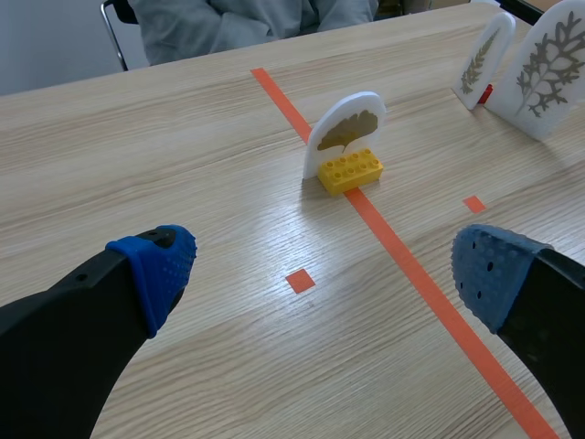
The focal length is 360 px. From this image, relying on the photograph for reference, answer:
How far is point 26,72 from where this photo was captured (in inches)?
36.64

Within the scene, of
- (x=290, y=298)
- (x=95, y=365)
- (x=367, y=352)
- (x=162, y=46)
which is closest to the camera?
(x=95, y=365)

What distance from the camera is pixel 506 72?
45.3cm

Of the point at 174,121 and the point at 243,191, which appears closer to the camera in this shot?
the point at 243,191

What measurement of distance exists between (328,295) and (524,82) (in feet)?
1.217

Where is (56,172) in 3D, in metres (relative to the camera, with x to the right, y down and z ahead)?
(-0.259, -0.058, 0.385)

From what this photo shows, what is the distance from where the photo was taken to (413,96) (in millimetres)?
488

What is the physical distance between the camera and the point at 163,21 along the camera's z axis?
24.52 inches

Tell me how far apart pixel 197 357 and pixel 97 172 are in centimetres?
23.5

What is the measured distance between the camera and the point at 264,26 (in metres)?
0.624

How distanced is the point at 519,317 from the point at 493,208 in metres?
0.340

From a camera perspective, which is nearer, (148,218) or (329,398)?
(329,398)

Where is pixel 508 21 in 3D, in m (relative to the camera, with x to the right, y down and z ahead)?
(0.245, -0.236, 0.409)

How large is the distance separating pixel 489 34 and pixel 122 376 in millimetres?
536

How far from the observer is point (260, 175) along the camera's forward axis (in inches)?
15.58

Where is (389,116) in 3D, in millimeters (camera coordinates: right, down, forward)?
(121, -141, 462)

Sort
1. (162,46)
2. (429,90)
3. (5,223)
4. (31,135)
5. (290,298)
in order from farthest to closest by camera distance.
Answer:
(162,46), (429,90), (31,135), (5,223), (290,298)

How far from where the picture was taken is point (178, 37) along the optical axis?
0.640m

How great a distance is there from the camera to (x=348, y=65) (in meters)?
0.521

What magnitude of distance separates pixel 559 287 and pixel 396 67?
1.703ft

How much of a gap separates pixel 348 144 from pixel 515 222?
195 mm

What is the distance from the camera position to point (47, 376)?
0.066 m
